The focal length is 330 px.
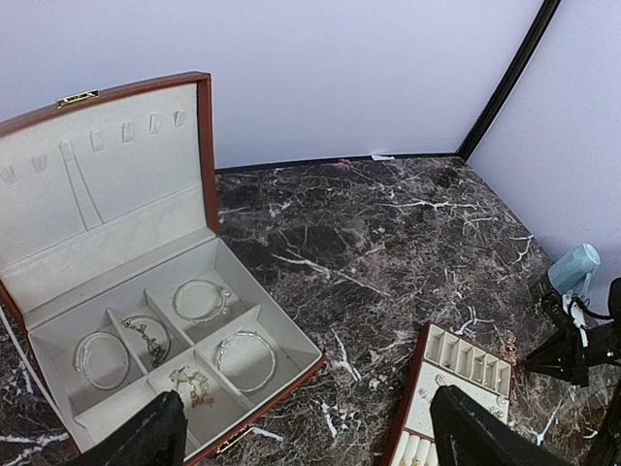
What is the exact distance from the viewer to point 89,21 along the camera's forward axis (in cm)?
27.3

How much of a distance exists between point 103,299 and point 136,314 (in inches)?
1.97

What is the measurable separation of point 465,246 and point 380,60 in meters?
0.368

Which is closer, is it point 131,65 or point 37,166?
point 37,166

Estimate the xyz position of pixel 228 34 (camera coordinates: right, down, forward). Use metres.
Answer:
(-0.096, -0.262, 0.375)

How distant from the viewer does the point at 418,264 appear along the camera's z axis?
1.632 ft

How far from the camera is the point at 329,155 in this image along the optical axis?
0.652m

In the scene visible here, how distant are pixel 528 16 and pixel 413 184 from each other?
550 millimetres

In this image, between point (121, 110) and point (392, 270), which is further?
point (392, 270)

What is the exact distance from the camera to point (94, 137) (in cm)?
22.0

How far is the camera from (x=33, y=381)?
0.774 feet

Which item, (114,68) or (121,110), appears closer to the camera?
(121,110)

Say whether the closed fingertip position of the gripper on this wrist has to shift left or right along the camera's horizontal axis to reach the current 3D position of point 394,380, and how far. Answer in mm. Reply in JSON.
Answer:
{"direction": "right", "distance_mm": 106}

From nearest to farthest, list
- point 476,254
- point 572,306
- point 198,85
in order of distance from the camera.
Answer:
point 198,85, point 572,306, point 476,254

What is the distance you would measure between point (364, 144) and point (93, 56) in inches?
20.90

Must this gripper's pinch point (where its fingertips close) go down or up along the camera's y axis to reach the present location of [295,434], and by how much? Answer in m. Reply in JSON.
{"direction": "down", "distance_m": 0.144}

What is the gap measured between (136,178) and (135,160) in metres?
0.016

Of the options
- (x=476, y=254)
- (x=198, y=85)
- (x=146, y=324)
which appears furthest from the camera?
(x=476, y=254)

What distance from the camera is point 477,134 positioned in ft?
2.706

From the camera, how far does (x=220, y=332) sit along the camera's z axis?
31.0 centimetres

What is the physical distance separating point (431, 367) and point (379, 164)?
0.432 m

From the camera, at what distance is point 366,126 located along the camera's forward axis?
63.6cm

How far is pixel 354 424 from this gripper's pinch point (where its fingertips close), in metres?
0.268

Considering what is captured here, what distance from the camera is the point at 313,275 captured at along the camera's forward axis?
1.414 feet

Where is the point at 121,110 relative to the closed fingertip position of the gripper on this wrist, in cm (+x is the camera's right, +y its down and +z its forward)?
(-14.6, -15.3, 13.3)

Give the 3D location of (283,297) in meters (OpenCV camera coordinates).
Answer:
(-0.022, 0.076, 0.394)

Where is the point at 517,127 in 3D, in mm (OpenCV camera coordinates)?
(576, -285, 730)
